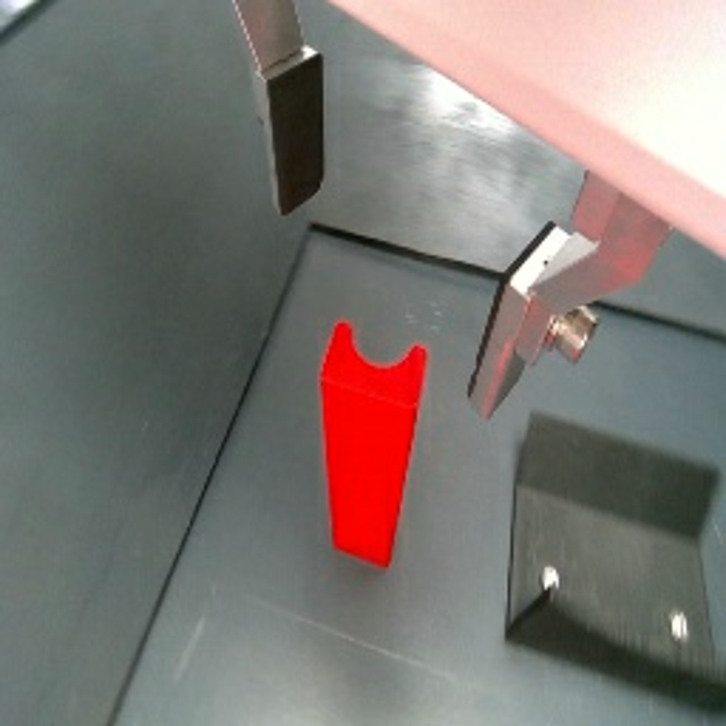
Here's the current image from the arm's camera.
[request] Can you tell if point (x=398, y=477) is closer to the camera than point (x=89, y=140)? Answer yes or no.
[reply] yes
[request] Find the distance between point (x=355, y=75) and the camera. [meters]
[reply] 0.397
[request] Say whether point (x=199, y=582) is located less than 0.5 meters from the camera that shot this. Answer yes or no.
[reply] yes
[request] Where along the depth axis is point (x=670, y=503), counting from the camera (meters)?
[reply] 0.287
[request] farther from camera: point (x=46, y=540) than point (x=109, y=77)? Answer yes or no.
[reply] no
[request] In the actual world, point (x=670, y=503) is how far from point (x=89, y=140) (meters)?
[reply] 0.415
